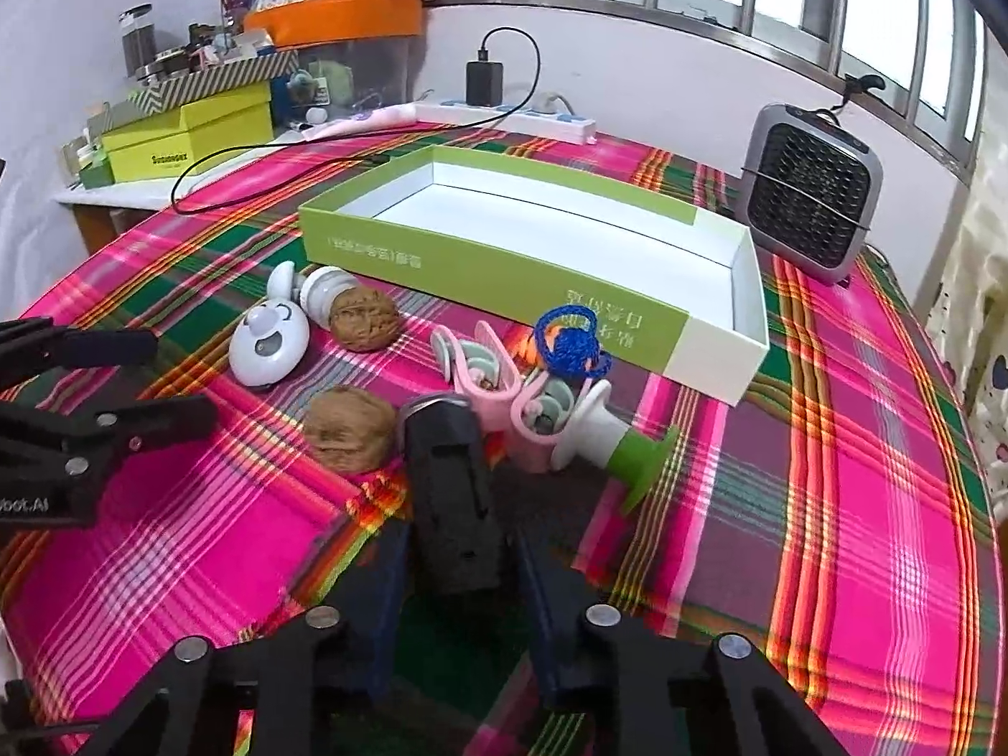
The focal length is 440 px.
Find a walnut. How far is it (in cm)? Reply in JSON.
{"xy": [350, 437], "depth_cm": 13.3}
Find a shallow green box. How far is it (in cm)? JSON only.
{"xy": [503, 263], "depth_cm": 18.1}
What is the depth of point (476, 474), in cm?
11.7
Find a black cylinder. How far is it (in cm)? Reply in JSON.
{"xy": [453, 507], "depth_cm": 11.2}
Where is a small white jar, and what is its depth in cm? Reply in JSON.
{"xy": [324, 288], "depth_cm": 18.3}
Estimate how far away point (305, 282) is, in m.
0.186
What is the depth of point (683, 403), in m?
0.172
